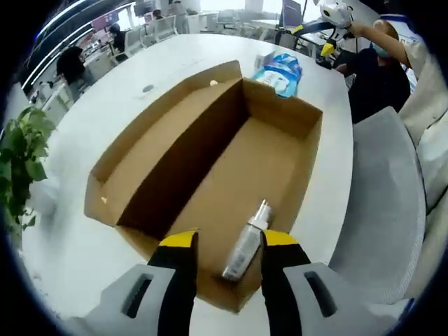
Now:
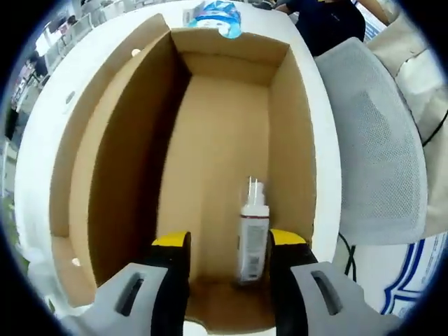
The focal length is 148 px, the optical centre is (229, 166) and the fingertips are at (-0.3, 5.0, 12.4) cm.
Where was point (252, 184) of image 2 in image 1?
[263, 205]
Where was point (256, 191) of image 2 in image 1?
[264, 211]
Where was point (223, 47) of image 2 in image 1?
[276, 102]
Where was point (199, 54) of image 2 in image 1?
[258, 102]
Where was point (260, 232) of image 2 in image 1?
[255, 238]
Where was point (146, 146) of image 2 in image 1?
[201, 155]
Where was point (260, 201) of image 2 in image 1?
[263, 218]
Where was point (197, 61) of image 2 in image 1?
[255, 107]
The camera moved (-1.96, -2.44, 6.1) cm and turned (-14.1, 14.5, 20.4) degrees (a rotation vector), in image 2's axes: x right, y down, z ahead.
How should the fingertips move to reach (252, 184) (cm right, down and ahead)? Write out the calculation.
Match in image 1: (263, 205)
Lens distortion: small
Corrected for the turn = (263, 205) rotated by (14.1, -14.5, -20.4) degrees = (230, 161)
Parallax in y = 161 - 184 = -23 px
Pixels from centre = 161 - 166 = -5 px
Depth = (focal length * move down - pixels from centre * move ahead) / parallax = (148 * (-2.44) - (-5) * 6.1) / (-23) = (-361.12 - (-30.5)) / (-23) = -330.62 / (-23) = 14.4 cm
Right of the camera = (x - centre x) * depth / focal length = (252 - 229) * 14.4 / 148 = 2.2 cm
Down from the camera = (y - centre y) * depth / focal length = (184 - 166) * 14.4 / 148 = 1.8 cm
Offset = (right, down, depth) - fingertips = (2.2, 1.8, 14.4) - (-0.3, 5.0, 12.4) = (2.5, -3.2, 2.0) cm
Between the fingers? no
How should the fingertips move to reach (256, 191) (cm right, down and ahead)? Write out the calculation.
Match in image 1: (264, 211)
Lens distortion: small
Corrected for the turn = (264, 211) rotated by (14.1, -14.5, -20.4) degrees = (232, 166)
Parallax in y = 166 - 191 = -25 px
Pixels from centre = 166 - 166 = 0 px
Depth = (focal length * move down - pixels from centre * move ahead) / parallax = (148 * (-2.44) - 0 * 6.1) / (-25) = (-361.12 - 0) / (-25) = -361.12 / (-25) = 14.4 cm
Right of the camera = (x - centre x) * depth / focal length = (256 - 229) * 14.4 / 148 = 2.6 cm
Down from the camera = (y - centre y) * depth / focal length = (191 - 166) * 14.4 / 148 = 2.4 cm
Offset = (right, down, depth) - fingertips = (2.6, 2.4, 14.4) - (-0.3, 5.0, 12.4) = (2.9, -2.6, 2.0) cm
Between the fingers? no
